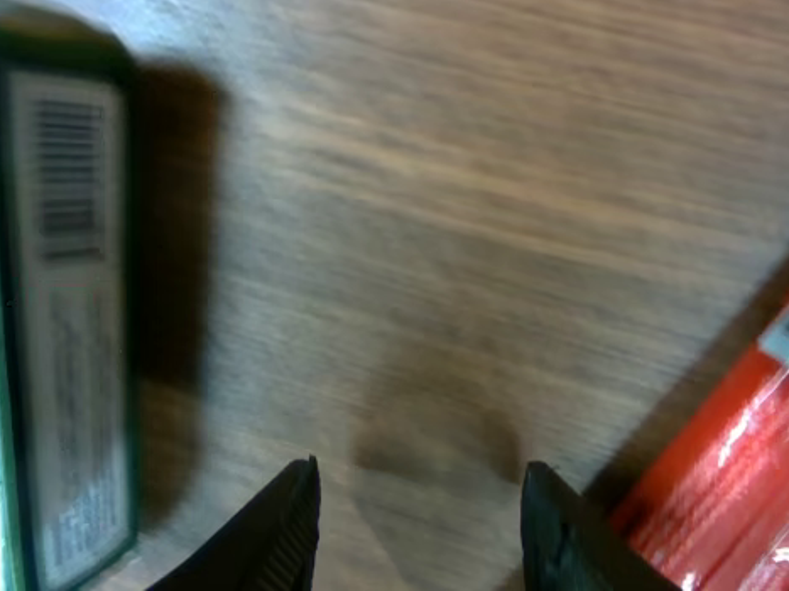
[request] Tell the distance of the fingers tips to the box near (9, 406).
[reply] 0.064 m
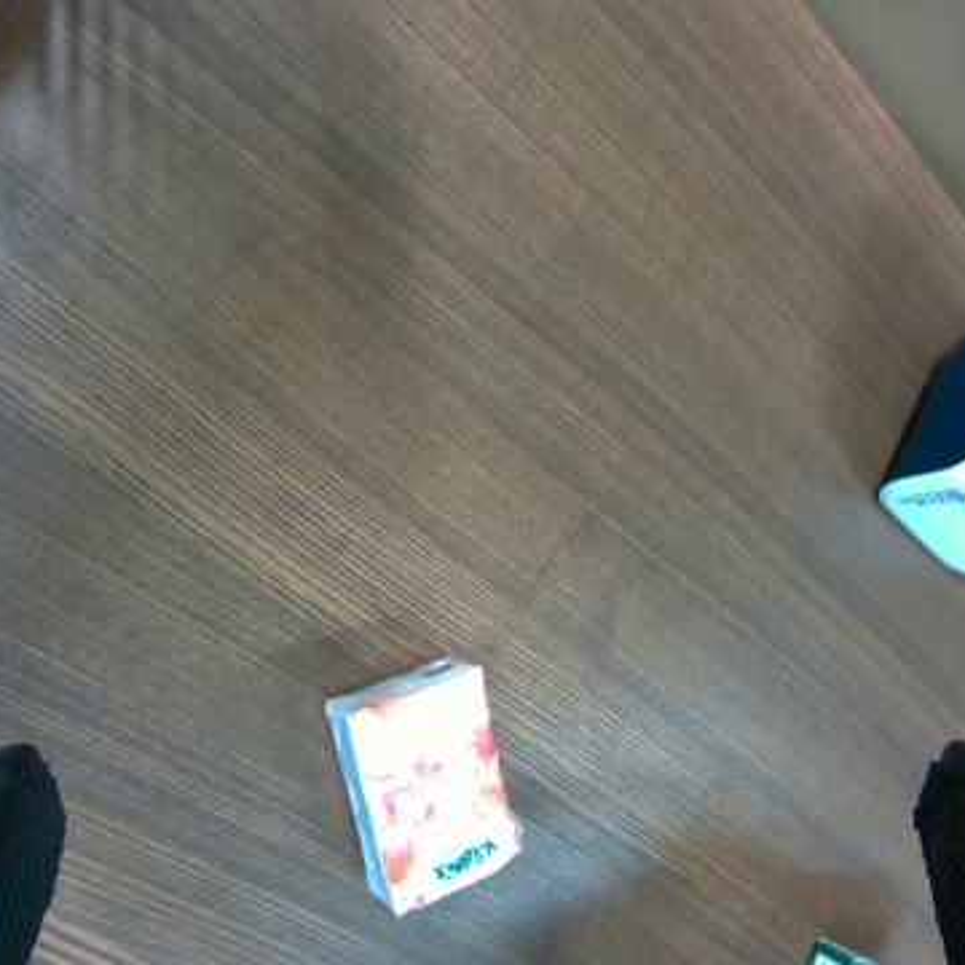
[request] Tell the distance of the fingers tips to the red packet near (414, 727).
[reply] 0.205 m
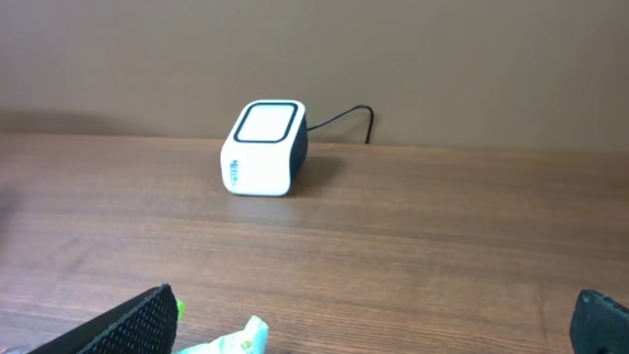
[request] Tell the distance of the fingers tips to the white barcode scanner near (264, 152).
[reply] 0.420 m
